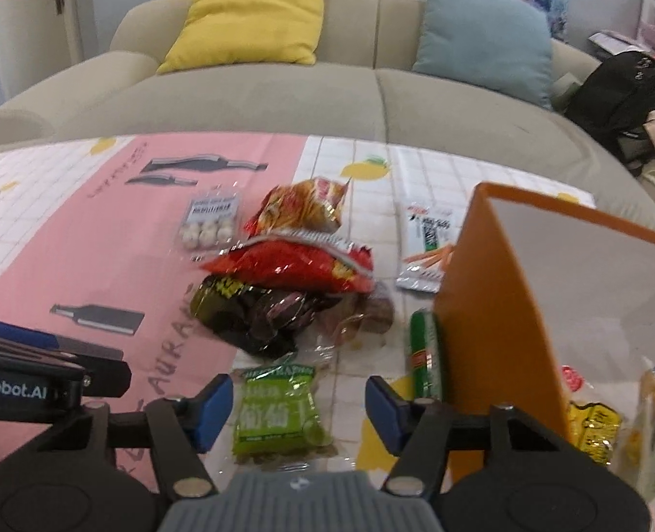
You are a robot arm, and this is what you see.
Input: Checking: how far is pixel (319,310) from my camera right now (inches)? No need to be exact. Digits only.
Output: 10
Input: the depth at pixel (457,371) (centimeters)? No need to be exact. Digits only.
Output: 21
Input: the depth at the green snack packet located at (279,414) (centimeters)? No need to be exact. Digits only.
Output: 17
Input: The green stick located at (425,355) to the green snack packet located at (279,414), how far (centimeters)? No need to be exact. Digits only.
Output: 11
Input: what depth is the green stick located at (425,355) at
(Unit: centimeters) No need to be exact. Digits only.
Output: 23
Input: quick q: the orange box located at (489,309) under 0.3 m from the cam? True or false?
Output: True.
